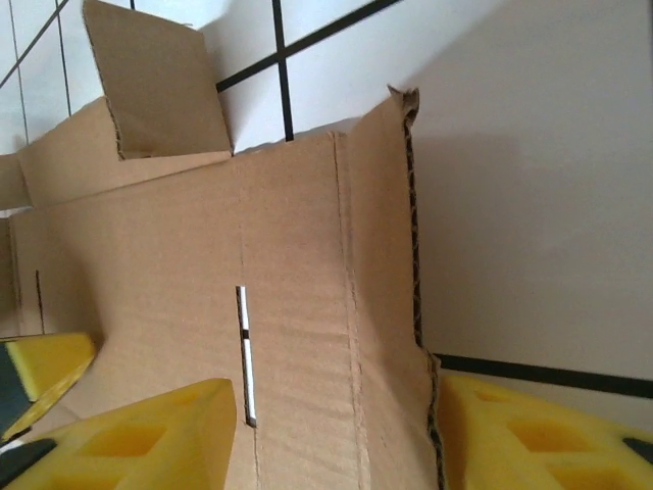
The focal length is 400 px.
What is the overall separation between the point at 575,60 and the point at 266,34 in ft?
0.33

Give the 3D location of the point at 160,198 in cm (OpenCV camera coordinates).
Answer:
(-8.2, -2.5, 19.9)

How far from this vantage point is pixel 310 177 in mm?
135

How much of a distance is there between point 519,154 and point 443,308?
0.141 ft

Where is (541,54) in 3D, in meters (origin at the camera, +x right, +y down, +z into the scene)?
(0.048, -0.043, 0.088)

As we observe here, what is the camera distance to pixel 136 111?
0.13m

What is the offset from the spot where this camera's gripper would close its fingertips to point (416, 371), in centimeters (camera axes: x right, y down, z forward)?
(2.3, -0.1, 1.7)

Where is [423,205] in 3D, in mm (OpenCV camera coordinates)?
(27, -12, 110)

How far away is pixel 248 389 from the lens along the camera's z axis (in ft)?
0.55

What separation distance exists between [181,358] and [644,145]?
196 millimetres

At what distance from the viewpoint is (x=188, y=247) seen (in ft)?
0.61

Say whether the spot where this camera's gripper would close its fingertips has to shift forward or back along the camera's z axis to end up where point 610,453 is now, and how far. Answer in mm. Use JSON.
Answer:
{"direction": "back", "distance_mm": 35}

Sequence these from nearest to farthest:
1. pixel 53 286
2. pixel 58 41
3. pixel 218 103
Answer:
pixel 218 103
pixel 58 41
pixel 53 286

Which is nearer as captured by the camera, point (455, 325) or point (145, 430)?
point (145, 430)

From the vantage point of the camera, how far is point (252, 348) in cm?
16.2

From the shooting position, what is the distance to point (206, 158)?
0.17m

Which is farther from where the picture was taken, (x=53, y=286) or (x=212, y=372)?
(x=53, y=286)

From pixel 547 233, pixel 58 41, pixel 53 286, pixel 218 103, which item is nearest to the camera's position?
pixel 547 233

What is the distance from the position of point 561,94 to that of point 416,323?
66 millimetres

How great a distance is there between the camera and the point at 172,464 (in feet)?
0.20

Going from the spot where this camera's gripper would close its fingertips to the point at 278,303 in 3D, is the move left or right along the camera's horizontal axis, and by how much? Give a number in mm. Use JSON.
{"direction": "left", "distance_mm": 20}

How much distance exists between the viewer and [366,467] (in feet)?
0.42

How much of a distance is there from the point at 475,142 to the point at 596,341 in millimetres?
53

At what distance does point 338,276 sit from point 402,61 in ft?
0.22

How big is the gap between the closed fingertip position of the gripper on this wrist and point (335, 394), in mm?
45

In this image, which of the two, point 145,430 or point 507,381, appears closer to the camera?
point 145,430

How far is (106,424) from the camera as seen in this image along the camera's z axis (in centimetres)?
6.9
